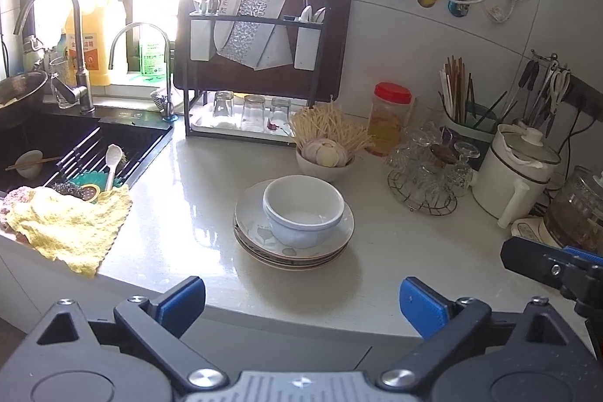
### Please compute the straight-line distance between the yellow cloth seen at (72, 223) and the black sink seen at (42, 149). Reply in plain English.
The Euclidean distance from the yellow cloth seen at (72, 223) to the black sink seen at (42, 149) measures 65.2 cm.

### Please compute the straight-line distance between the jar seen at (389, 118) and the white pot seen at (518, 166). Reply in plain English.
The Euclidean distance from the jar seen at (389, 118) to the white pot seen at (518, 166) measures 32.7 cm.

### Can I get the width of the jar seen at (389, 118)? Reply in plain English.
Measured across, the jar seen at (389, 118) comes to 9.5 cm.

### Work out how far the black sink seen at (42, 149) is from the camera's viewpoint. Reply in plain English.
In camera coordinates, the black sink seen at (42, 149) has a depth of 84.9 cm.

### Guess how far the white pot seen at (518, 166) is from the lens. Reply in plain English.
The range from the camera to the white pot seen at (518, 166) is 59.1 cm.

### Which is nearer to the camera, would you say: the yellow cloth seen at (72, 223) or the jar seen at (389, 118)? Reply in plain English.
Between the yellow cloth seen at (72, 223) and the jar seen at (389, 118), the one closer to the camera is the yellow cloth.

